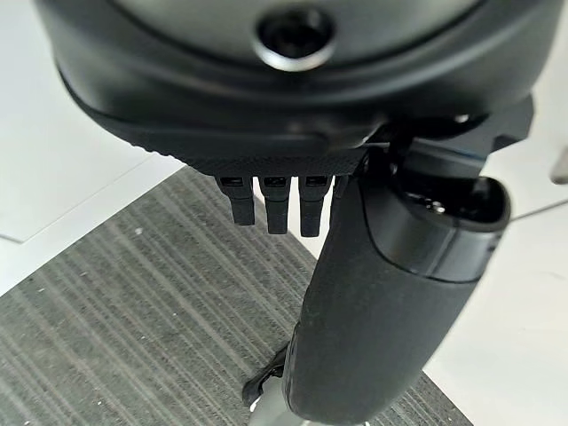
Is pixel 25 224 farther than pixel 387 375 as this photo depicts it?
Yes

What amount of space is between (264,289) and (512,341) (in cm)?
38.9

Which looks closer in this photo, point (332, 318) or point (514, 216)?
point (332, 318)

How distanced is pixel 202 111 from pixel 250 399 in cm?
55.2

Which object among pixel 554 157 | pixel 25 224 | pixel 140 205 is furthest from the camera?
pixel 140 205

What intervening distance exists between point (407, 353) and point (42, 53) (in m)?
0.350

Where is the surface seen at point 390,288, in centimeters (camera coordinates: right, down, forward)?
(1.9, 1.4, 5.6)

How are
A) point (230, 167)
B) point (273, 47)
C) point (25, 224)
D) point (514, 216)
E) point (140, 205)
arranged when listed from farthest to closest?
1. point (140, 205)
2. point (25, 224)
3. point (514, 216)
4. point (230, 167)
5. point (273, 47)

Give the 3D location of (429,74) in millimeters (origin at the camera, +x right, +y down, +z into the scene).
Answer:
(22, -24, 43)

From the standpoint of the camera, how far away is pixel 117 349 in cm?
46.3

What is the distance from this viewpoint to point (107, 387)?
0.448 metres

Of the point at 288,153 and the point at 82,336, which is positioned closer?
the point at 288,153

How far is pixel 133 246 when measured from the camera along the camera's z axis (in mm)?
504

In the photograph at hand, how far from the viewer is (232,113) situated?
5.0cm

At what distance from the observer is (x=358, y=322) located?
0.061 m

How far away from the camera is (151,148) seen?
6.3cm

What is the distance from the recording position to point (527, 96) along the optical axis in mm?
52

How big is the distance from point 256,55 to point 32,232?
0.518 m

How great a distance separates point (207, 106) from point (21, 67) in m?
0.305

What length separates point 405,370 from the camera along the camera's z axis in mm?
65

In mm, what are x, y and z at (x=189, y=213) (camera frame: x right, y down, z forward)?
(-218, -21, 541)

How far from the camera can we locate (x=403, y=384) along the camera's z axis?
69 mm

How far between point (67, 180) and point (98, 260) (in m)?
0.184
